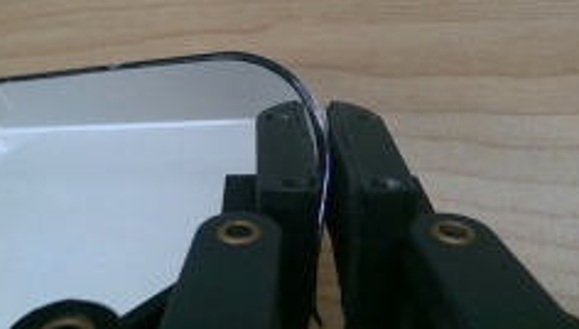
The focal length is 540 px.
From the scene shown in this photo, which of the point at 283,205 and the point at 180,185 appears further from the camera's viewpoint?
the point at 180,185

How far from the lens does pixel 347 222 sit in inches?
3.14

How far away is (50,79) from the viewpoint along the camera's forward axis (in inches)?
6.30

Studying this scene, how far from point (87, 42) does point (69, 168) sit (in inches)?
2.14

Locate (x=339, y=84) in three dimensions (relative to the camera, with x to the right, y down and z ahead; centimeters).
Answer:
(1.5, -2.4, 16.0)

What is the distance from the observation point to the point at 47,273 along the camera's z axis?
6.15 inches

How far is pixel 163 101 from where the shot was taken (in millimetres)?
160

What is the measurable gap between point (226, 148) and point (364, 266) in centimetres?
8.6

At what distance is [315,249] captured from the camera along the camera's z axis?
80 millimetres

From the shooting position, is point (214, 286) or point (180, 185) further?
point (180, 185)

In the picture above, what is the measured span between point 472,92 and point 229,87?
0.220 ft

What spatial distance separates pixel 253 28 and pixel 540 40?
0.088 metres

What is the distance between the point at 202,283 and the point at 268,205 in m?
0.019

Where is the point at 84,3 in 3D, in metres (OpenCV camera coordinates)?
(-0.082, -0.064, 0.206)

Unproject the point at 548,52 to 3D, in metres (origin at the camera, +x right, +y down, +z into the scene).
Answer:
(0.071, -0.031, 0.147)

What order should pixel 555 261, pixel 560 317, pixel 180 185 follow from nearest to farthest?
pixel 560 317 → pixel 555 261 → pixel 180 185

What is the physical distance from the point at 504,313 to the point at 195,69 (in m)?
0.103

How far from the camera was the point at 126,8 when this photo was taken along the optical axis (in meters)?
0.198

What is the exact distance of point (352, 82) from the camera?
0.159m

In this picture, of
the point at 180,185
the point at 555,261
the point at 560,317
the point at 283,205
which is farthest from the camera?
the point at 180,185

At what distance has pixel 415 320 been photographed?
7.4 cm

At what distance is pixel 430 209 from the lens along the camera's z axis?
0.270ft

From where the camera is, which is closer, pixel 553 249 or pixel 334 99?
pixel 553 249
